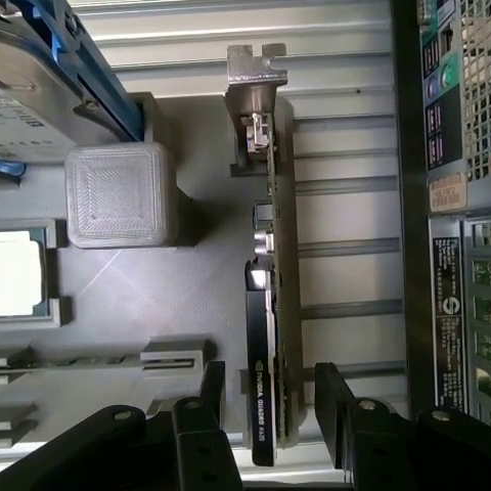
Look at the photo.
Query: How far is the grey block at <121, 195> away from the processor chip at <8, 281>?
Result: 16.4 cm.
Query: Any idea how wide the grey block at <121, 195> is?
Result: 3.0 cm.
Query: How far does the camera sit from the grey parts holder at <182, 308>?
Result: 24.8 cm.
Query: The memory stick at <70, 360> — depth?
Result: 24.6 cm.
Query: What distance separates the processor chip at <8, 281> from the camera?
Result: 23.3 cm.
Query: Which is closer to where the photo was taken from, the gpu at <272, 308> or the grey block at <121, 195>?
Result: The grey block.
